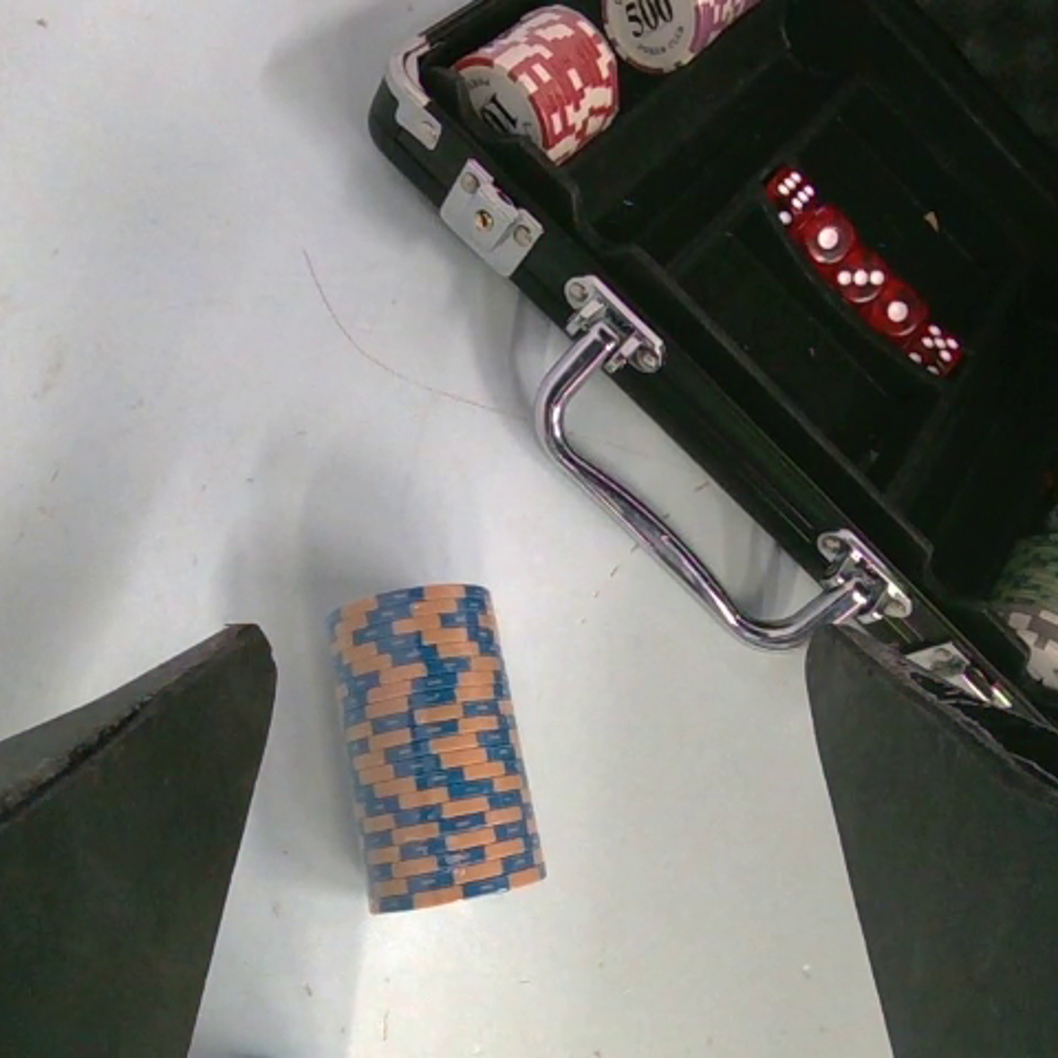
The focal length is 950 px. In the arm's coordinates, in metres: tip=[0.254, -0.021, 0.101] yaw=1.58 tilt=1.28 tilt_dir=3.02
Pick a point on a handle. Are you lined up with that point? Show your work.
Handle: at (618, 342)
Where the gripper would land if lowered vertically: (420, 707)
Offset right in the picture ~ 0.055 m
Offset up in the picture ~ 0.107 m
Picture right, in the arm's axes = (cos(yaw), sin(yaw)) = (cos(1.58), sin(1.58)) = (-0.009, 1.000)
Picture up, in the arm's axes = (-sin(yaw), cos(yaw)) = (-1.000, -0.009)
Move = offset right * picture right + offset up * picture up = 0.055 * (-0.009, 1.000) + 0.107 * (-1.000, -0.009) = (-0.107, 0.054) m
Goal = tip + move = (0.254, -0.021) + (-0.107, 0.054) = (0.147, 0.033) m
Distance to move = sqrt((-0.107)**2 + 0.054**2) = 0.120 m
Lined up (within 0.02 m)? 0.120 >= 0.02, so no
